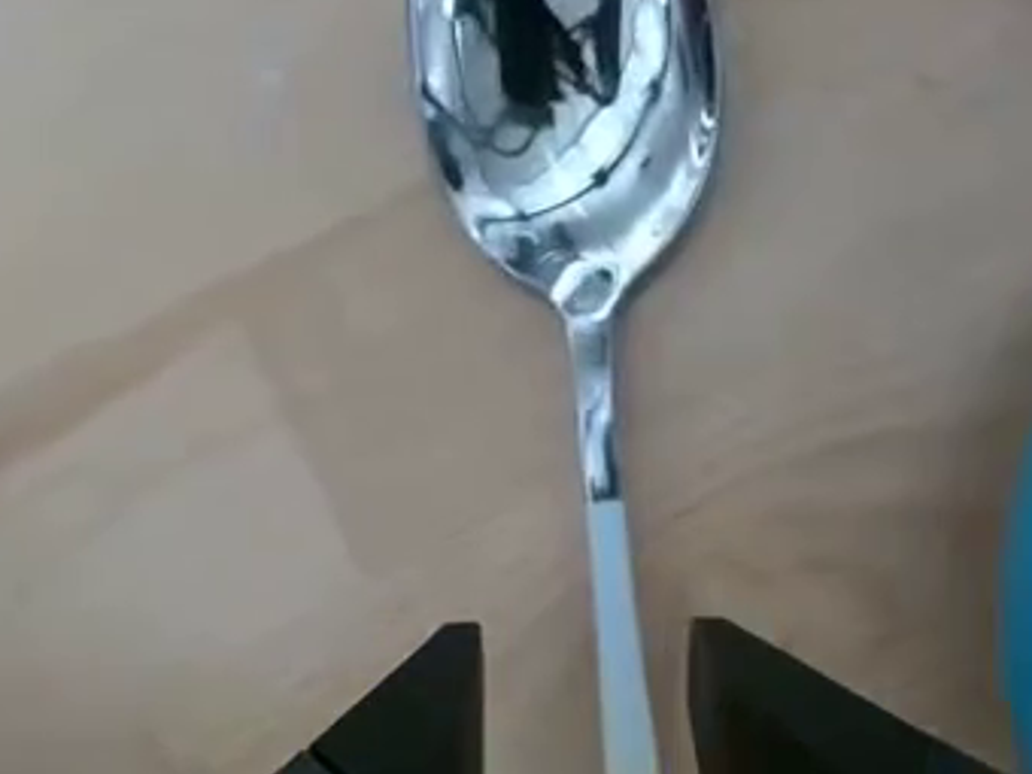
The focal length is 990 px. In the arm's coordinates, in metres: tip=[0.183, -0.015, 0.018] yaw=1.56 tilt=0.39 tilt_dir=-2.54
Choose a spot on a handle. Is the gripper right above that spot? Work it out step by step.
Handle: pixel (611, 608)
Spot straight below the gripper: (607, 611)
Offset right in the image ~ 0.000 m
Offset up in the image ~ 0.000 m
Image right, in the arm's axes = (cos(yaw), sin(yaw)) = (cos(1.56), sin(1.56)) = (0.011, 1.000)
Image up, in the arm's axes = (-sin(yaw), cos(yaw)) = (-1.000, 0.011)
Move = offset right * image right + offset up * image up = 0.000 * (0.011, 1.000) + 0.000 * (-1.000, 0.011) = (0.000, 0.000) m
New position = tip + move = (0.183, -0.015) + (0.000, 0.000) = (0.183, -0.015) m
Distance to move = sqrt(0.000**2 + 0.000**2) = 0.000 m
Lined up (within 0.02 m)? 0.000 < 0.02, so yes
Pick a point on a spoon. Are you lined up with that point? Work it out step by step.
Spoon: pixel (563, 92)
Spot straight below the gripper: (607, 611)
Offset right in the image ~ -0.007 m
Offset up in the image ~ 0.072 m
Image right, in the arm's axes = (cos(yaw), sin(yaw)) = (cos(1.56), sin(1.56)) = (0.011, 1.000)
Image up, in the arm's axes = (-sin(yaw), cos(yaw)) = (-1.000, 0.011)
Move = offset right * image right + offset up * image up = -0.007 * (0.011, 1.000) + 0.072 * (-1.000, 0.011) = (-0.072, -0.006) m
New position = tip + move = (0.183, -0.015) + (-0.072, -0.006) = (0.111, -0.021) m
Distance to move = sqrt((-0.072)**2 + (-0.006)**2) = 0.072 m
Lined up (within 0.02 m)? 0.072 >= 0.02, so no
